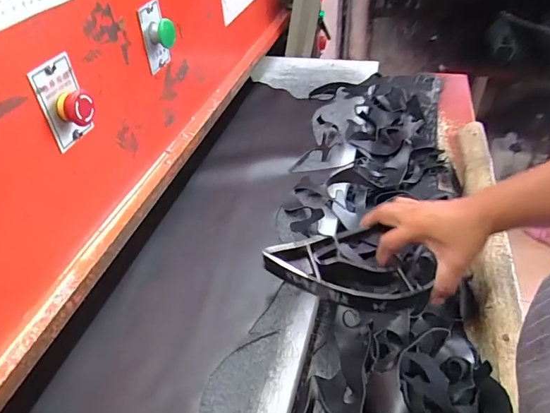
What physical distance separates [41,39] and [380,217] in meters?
0.413

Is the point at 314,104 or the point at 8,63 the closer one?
the point at 8,63

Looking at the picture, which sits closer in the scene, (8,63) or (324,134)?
(8,63)

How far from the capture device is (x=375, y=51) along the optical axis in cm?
233.7

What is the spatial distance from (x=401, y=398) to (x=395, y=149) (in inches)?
19.83

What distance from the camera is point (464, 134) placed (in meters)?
0.803

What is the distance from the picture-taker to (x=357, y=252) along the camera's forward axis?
61.9cm

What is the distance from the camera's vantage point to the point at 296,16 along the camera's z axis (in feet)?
4.132

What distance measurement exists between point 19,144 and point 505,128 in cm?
237.8

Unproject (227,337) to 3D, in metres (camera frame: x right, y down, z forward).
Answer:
(-0.056, 0.153, 0.493)

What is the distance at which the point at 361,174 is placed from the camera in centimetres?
72.2

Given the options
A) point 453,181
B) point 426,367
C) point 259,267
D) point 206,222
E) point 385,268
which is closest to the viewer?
point 426,367

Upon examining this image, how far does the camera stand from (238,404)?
1.421 ft

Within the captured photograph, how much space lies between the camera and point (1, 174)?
38.9 cm

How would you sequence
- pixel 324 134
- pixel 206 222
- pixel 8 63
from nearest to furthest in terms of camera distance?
1. pixel 8 63
2. pixel 206 222
3. pixel 324 134

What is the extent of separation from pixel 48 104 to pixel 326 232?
1.315 ft

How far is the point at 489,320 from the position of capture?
1.585 ft

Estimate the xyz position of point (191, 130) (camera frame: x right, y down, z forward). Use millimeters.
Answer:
(-145, -131, 725)

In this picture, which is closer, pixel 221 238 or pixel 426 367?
pixel 426 367

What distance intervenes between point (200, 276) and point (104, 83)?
27.0cm

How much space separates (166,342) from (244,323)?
0.305 feet

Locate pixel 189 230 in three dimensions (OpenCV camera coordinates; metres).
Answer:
(-0.127, 0.035, 0.619)

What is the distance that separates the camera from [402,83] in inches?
41.19
